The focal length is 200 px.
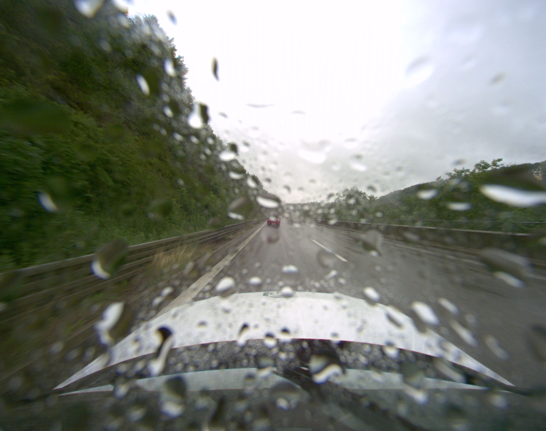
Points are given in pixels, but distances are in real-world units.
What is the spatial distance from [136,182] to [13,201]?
4.38 meters

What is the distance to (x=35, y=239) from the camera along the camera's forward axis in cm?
409

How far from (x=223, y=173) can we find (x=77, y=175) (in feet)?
116

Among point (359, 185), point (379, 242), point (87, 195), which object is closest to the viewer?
point (87, 195)

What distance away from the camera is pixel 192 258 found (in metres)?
6.00

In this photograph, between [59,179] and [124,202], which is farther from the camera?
[124,202]

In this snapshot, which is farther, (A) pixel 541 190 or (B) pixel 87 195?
(A) pixel 541 190

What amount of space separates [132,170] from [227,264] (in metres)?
4.89

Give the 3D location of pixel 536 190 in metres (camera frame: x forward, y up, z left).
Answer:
(18.16, 2.12, -23.11)

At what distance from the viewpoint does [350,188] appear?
34.5m

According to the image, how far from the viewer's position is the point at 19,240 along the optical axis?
12.4 feet

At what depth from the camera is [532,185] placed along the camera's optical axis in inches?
742

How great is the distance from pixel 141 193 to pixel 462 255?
40.4 feet

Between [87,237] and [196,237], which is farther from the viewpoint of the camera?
[196,237]

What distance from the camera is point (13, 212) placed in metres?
3.37

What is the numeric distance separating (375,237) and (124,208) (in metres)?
13.9

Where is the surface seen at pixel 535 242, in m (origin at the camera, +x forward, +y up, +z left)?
(6.16, -0.85, -7.81)

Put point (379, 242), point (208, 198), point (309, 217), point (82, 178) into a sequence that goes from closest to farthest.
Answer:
point (82, 178) < point (379, 242) < point (208, 198) < point (309, 217)

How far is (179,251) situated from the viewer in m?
6.20

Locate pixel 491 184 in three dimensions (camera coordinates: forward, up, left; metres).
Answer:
(12.94, 1.89, -13.60)

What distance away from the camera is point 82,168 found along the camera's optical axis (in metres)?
5.41

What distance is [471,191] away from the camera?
623 inches

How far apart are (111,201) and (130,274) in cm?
406
